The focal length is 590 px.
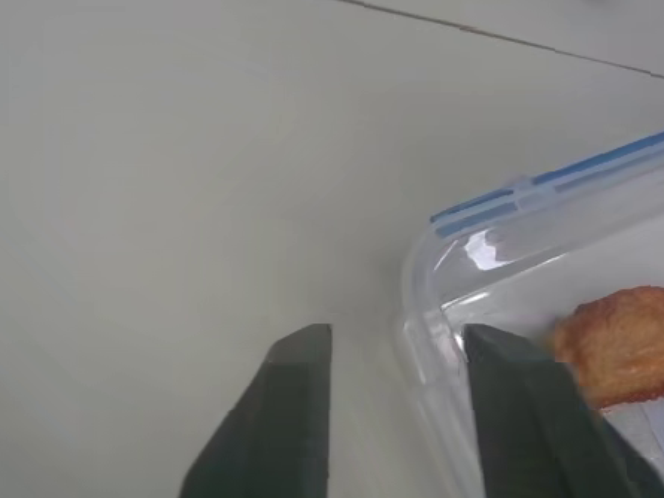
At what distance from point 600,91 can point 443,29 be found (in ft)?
0.20

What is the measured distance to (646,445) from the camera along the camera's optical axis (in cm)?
17.5

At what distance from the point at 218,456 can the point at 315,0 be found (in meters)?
0.20

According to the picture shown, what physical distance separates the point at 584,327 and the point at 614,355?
1.2cm

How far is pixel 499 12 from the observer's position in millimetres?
224

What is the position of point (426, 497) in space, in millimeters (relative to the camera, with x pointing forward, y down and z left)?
(164, 72, -27)

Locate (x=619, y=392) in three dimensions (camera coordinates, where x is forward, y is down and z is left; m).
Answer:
(0.171, 0.044, -0.088)

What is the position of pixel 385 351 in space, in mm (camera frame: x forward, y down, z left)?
(179, 32, -17)

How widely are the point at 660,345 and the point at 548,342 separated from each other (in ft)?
0.11

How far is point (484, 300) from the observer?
0.19 m

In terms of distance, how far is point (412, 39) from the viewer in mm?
220

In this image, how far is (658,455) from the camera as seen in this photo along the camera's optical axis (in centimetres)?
17.4

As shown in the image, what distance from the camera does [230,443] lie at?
68 millimetres

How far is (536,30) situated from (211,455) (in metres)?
0.21

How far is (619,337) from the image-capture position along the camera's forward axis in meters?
0.17

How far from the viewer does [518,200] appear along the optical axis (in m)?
0.19

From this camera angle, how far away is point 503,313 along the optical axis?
0.18 meters
